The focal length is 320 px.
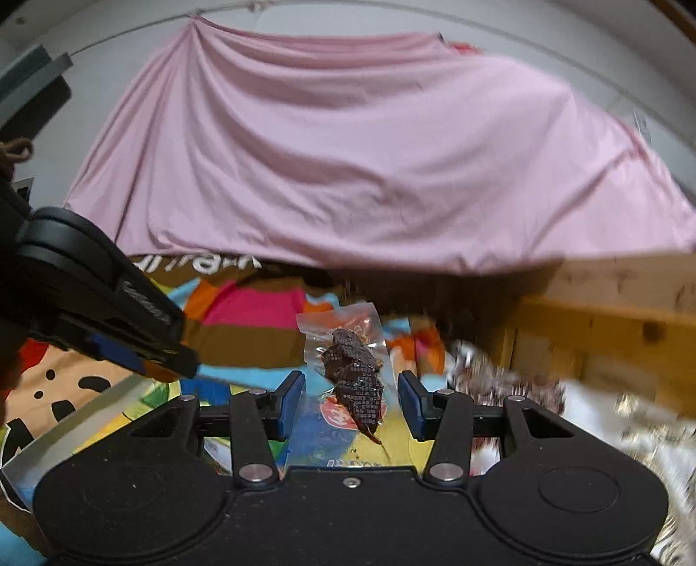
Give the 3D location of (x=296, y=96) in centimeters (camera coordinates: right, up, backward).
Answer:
(-12.3, 44.7, -61.0)

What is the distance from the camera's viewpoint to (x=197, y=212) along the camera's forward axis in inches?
24.03

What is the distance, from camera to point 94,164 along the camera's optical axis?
0.64 m

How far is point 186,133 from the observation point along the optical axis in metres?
0.71

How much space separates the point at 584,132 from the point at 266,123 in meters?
0.65

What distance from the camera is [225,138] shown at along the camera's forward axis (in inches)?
25.74

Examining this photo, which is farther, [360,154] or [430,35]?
[430,35]

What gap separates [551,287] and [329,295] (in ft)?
1.15

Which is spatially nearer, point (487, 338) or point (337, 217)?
point (337, 217)

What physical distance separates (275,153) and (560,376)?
623mm

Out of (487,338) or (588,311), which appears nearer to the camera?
(588,311)

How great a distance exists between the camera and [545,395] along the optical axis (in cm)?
26.9

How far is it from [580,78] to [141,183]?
171.2 centimetres

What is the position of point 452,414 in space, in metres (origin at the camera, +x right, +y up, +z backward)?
(0.027, -0.031, -0.081)

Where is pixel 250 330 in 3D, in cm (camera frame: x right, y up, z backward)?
(-13.5, -4.1, -41.3)

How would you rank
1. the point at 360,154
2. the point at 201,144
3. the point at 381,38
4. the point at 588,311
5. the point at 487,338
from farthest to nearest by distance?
the point at 381,38 → the point at 201,144 → the point at 487,338 → the point at 360,154 → the point at 588,311

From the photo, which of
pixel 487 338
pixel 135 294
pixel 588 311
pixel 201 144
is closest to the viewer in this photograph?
pixel 135 294

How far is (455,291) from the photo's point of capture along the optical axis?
0.74 meters

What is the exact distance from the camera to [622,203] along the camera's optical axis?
0.39m

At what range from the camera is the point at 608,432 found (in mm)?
170

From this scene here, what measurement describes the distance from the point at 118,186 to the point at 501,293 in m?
0.98

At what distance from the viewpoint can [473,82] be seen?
0.49m

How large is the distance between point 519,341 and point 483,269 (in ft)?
0.48
